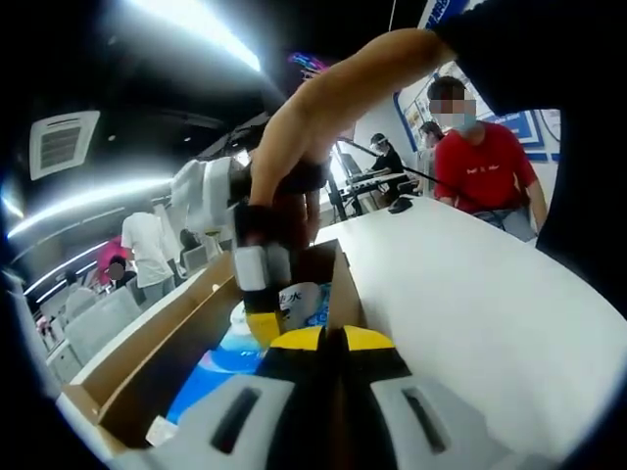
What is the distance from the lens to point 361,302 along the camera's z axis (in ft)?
0.915

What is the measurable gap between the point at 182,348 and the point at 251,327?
7.8 centimetres

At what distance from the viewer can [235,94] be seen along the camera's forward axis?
242.1 cm

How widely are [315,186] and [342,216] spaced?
798mm

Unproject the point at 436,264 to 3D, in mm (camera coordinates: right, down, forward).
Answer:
(174, 44, 292)

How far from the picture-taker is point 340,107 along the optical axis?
0.522ft

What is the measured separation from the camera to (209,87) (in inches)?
76.70

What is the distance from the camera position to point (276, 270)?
6.63 inches

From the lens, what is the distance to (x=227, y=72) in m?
1.893

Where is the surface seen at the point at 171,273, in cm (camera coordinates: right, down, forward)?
(-133.1, 31.8, 142.6)

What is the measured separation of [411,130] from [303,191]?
476.0 centimetres

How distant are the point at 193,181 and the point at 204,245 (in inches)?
110.09

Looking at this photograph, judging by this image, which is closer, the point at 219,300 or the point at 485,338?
the point at 485,338

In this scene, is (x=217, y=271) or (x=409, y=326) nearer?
(x=409, y=326)

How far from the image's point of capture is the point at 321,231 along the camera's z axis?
0.825 m

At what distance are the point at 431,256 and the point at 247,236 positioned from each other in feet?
0.977

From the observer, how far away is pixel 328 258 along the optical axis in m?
0.267

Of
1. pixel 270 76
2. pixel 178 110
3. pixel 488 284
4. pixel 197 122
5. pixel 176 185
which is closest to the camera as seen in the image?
pixel 176 185

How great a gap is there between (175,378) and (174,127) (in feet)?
11.459

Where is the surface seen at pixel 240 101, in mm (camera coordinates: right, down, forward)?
(-1380, -2206, 2651)

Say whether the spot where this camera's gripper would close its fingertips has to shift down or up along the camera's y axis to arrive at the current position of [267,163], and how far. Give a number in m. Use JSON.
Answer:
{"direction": "up", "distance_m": 0.112}

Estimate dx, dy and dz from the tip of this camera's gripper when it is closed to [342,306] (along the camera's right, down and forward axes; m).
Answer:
(0.017, 0.007, 0.041)

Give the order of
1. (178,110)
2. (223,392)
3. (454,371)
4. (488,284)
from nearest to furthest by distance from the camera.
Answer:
(223,392)
(454,371)
(488,284)
(178,110)

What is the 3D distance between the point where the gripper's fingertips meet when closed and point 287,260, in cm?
6.9

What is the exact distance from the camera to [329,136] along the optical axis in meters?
0.178

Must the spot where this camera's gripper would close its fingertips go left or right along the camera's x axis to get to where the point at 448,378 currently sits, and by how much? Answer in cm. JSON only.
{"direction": "right", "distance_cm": 10.3}

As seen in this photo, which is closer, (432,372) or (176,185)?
(432,372)
